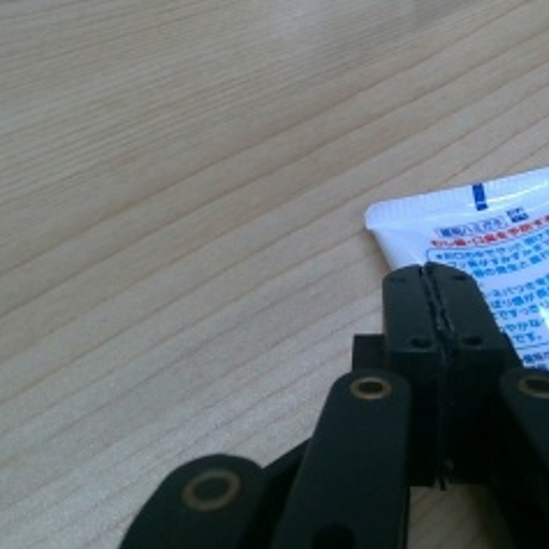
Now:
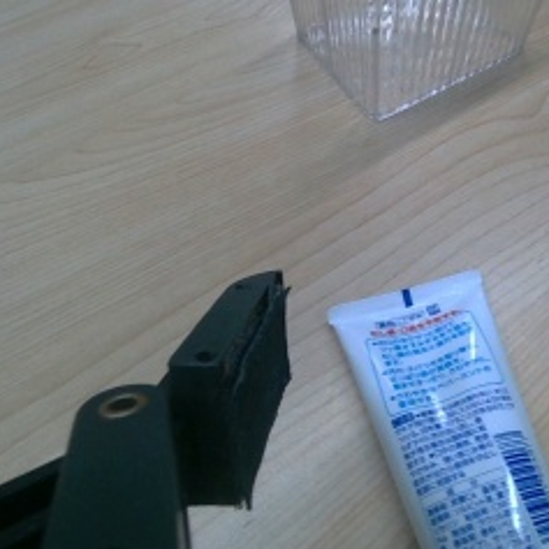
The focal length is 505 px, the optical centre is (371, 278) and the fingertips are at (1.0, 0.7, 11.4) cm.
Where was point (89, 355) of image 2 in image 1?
[15, 252]
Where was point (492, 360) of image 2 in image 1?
out of view
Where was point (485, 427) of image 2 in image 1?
out of view
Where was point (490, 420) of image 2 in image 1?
out of view
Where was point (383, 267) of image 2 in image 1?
[449, 155]
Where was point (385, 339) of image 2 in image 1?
[454, 251]
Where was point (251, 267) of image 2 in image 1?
[262, 146]
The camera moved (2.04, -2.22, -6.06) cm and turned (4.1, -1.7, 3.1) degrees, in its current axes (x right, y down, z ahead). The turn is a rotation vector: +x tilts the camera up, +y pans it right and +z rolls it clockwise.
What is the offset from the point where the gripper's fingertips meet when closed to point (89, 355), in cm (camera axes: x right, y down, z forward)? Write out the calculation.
Match in image 1: (15, 252)
Lens distortion: small
Corrected for the turn = (15, 252) rotated by (-4.1, 1.7, -3.1) degrees = (37, 307)
Shift in x = 37 - 89 = -52 px
Pixels from centre = 37 - 371 = -334 px
Depth = (focal length * move right - pixels from centre * move ahead) / shift = (505 * 2.04 - (-334) * (-6.06)) / (-52) = (1030.2 - 2024.04) / (-52) = -993.84 / (-52) = 19.1 cm
Right of the camera = (x - centre x) * depth / focal length = (89 - 371) * 19.1 / 505 = -10.7 cm
Down from the camera = (y - centre y) * depth / focal length = (355 - 278) * 19.1 / 505 = 2.9 cm
From the fingertips = (right, down, depth) - fingertips = (-10.7, 2.9, 19.1) - (1.0, 0.7, 11.4) = (-11.7, 2.2, 7.7) cm
Is that point where the fingertips would close? no
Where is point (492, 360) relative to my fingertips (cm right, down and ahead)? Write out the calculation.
Match in image 1: out of view, so can't triangulate
Depth by eye ~ 17.7 cm
Right of the camera = (x - centre x) * depth / focal length = (492 - 371) * 17.7 / 505 = 4.2 cm
Down from the camera = (y - centre y) * depth / focal length = (360 - 278) * 17.7 / 505 = 2.9 cm
From the fingertips = (right, down, depth) - fingertips = (4.2, 2.9, 17.7) - (1.0, 0.7, 11.4) = (3.2, 2.2, 6.3) cm
Is that point where the fingertips would close? no
